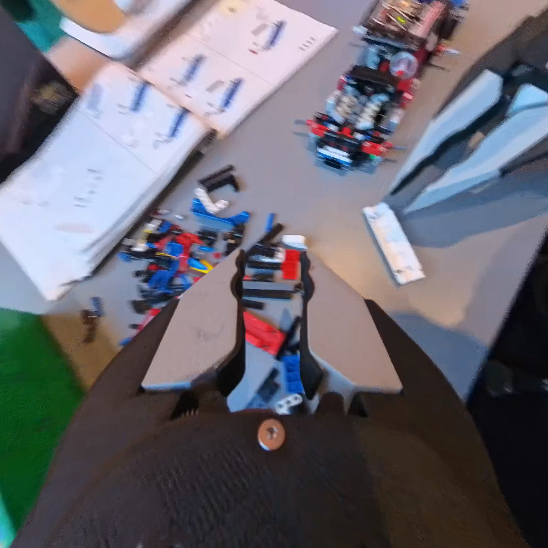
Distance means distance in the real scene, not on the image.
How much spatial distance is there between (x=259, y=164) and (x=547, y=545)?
434 millimetres

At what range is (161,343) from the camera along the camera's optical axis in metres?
0.07

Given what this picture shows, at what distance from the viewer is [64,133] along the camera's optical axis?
0.32 m

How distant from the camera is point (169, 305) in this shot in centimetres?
9.1

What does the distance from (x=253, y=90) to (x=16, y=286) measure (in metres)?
0.40

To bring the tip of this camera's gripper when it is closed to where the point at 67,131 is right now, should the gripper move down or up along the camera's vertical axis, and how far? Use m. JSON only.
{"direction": "up", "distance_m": 0.180}

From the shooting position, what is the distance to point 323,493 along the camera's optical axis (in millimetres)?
42

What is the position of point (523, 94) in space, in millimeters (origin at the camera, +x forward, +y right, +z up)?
(166, 179, 129)

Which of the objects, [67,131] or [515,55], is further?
[67,131]

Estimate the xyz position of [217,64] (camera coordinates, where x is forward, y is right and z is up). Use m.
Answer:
(0.338, -0.084, 0.309)

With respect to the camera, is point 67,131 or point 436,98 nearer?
point 436,98

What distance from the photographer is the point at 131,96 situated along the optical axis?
30.0 cm

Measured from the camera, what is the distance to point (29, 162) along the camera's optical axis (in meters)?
0.33

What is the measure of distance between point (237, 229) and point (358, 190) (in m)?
0.15

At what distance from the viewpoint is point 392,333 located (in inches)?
3.10

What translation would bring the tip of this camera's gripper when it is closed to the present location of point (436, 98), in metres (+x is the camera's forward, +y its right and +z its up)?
(0.135, 0.203, 0.204)

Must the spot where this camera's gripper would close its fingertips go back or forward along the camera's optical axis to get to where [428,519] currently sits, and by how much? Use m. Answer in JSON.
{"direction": "back", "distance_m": 0.113}

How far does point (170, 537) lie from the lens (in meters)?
0.04

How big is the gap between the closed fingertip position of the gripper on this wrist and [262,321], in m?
0.10

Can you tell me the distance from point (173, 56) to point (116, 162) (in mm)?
209

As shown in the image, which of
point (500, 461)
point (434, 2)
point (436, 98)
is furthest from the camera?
point (436, 98)

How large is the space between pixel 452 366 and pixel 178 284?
0.28m

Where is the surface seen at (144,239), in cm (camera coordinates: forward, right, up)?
(27.1, -15.3, 4.1)

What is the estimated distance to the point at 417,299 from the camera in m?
0.23

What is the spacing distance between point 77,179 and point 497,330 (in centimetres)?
51.3

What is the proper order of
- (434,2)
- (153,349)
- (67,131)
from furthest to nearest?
(67,131), (434,2), (153,349)
